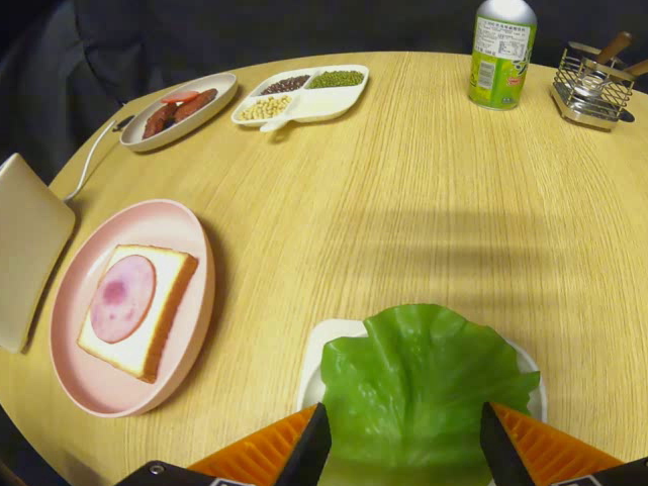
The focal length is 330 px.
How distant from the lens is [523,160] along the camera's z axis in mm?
261

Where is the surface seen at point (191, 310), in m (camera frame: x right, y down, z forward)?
(-0.102, 0.054, 0.231)

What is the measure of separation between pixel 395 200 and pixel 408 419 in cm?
19.2

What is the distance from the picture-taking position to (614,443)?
0.347 ft

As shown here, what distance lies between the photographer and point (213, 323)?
0.760ft

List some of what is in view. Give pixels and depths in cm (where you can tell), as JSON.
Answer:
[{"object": "cream toaster", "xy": [7, 251]}, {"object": "pink plate", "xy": [100, 388]}, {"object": "small white tray", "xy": [327, 331]}, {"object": "green bottle", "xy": [501, 44], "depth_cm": 24.1}, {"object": "wire basket", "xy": [594, 88]}, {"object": "green leaf", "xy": [407, 397], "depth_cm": 12.4}]

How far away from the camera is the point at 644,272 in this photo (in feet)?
0.55

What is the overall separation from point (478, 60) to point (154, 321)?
1.332 feet

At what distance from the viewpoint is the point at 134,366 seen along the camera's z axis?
0.651ft

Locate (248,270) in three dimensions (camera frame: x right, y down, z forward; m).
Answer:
(-0.059, 0.023, 0.253)

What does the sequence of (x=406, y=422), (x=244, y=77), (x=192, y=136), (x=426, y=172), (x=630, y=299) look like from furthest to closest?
(x=244, y=77), (x=192, y=136), (x=426, y=172), (x=630, y=299), (x=406, y=422)

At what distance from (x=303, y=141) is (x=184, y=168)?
154 millimetres

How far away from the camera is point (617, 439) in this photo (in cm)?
10.6

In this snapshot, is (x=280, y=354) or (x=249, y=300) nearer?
(x=280, y=354)

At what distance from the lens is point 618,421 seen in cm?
11.4

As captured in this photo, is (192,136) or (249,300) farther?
(192,136)

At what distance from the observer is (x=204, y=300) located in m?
0.21

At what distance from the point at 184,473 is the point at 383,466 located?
8.8 centimetres
